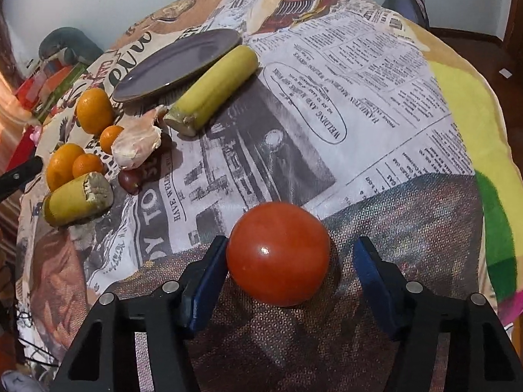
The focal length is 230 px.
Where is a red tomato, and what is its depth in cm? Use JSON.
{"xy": [279, 246], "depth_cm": 8.8}
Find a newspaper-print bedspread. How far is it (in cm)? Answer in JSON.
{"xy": [344, 128], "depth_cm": 15.1}
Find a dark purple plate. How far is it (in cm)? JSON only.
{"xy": [184, 59], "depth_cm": 28.0}
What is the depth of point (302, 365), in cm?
8.4
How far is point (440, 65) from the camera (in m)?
0.185
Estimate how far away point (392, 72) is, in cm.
17.8
